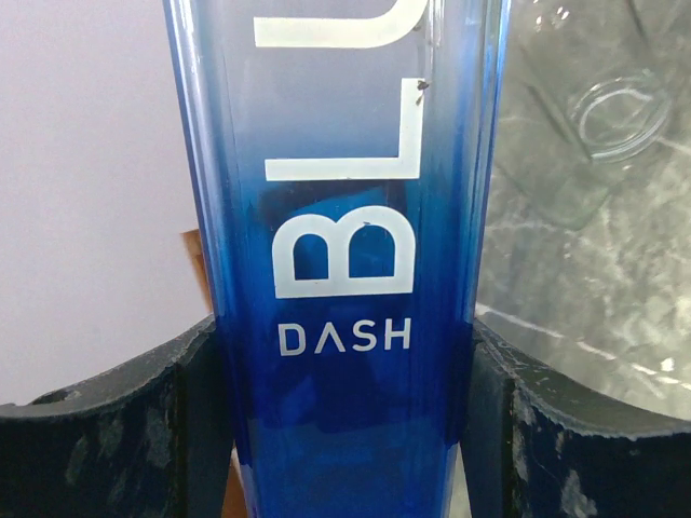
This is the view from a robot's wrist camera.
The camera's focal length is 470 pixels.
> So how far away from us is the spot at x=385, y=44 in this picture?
about 80 mm
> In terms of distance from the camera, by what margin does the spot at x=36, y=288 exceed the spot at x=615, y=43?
about 160 mm
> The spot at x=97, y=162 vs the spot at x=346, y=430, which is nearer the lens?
the spot at x=346, y=430
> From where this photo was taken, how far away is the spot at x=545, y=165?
about 455 mm
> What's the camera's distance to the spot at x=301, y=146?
about 86 mm
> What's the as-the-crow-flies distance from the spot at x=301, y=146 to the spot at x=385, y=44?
about 23 mm
